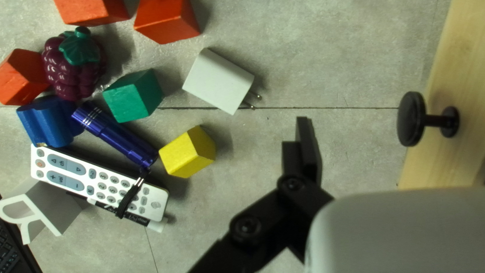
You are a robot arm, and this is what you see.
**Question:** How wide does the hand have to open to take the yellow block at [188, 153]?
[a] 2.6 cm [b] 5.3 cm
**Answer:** b

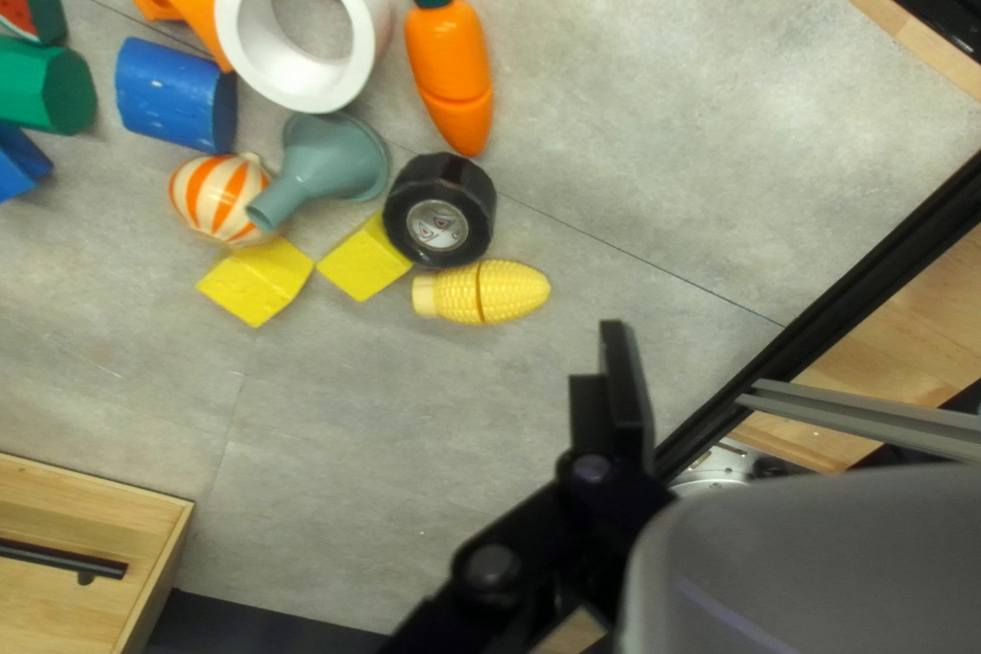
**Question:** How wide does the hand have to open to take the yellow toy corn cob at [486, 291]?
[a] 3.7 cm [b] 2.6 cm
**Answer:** a

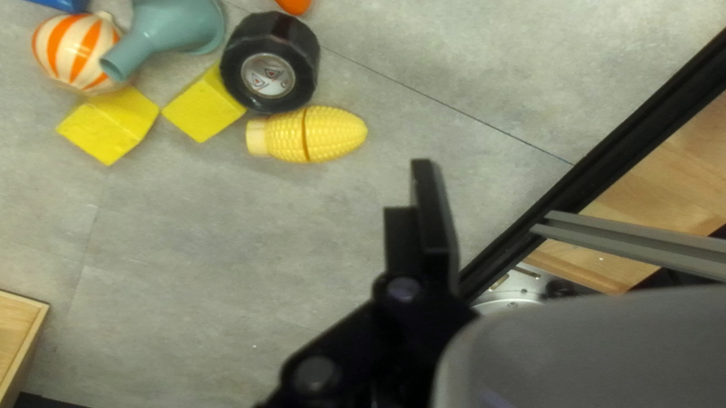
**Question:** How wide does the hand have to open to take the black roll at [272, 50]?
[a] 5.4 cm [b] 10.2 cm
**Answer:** a

